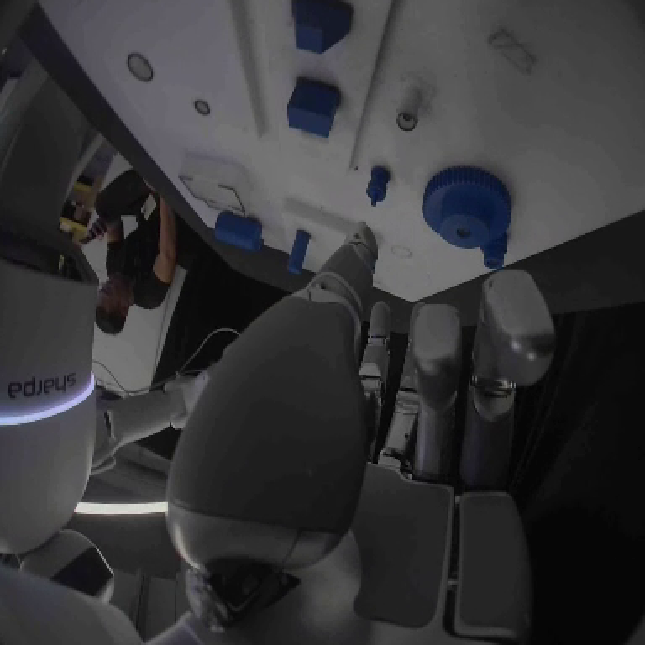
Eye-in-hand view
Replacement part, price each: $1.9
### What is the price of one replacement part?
$1.9

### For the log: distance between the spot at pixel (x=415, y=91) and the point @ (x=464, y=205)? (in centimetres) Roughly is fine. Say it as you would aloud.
six centimetres

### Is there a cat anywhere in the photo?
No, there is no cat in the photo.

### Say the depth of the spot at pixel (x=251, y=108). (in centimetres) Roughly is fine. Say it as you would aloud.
eleven centimetres

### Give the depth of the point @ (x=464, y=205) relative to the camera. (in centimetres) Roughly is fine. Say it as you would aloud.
eleven centimetres

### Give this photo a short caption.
Robot hand reaching toward blue parts

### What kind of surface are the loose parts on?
They are on a flat, white tabletop or board.

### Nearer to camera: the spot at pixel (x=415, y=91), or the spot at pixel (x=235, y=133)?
the spot at pixel (x=415, y=91)

